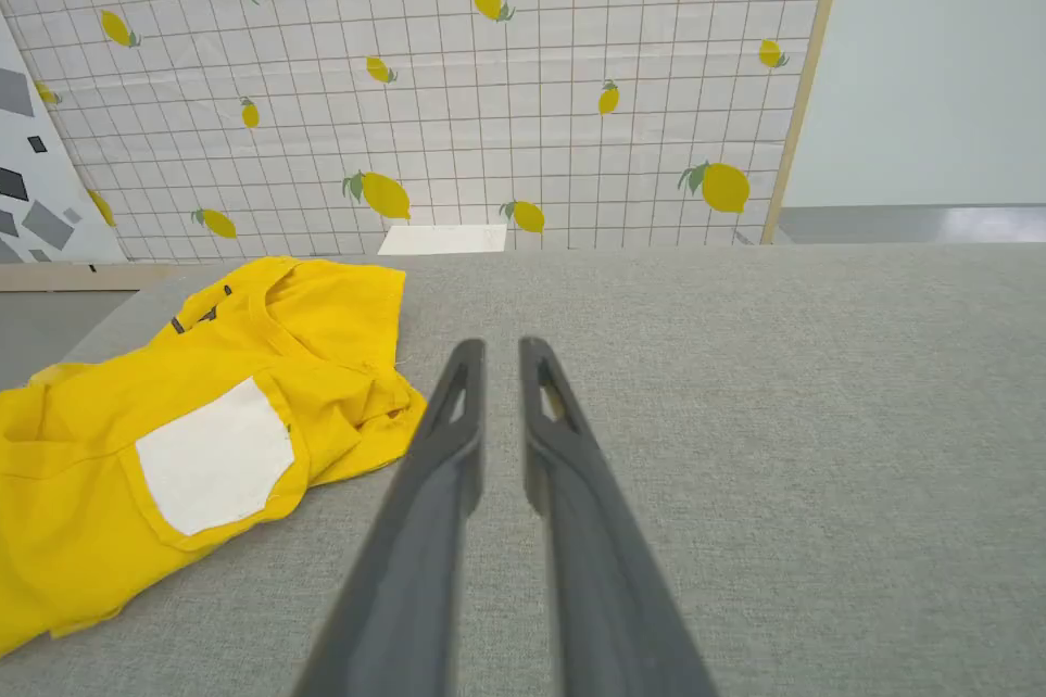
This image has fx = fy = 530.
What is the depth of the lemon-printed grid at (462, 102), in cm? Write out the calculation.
Actual size ≈ 124.3 cm
Endpoints: (45, 105), (793, 101)
Size in pixels = √((793 - 45)² + (105 - 101)²) = 748 px
Distance from the camera = focal length × actual size / size in pixels = 530 × 124.3 / 748 = 88.1 cm
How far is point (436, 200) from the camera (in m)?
0.95
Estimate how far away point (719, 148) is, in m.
0.85
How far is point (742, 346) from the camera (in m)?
0.31
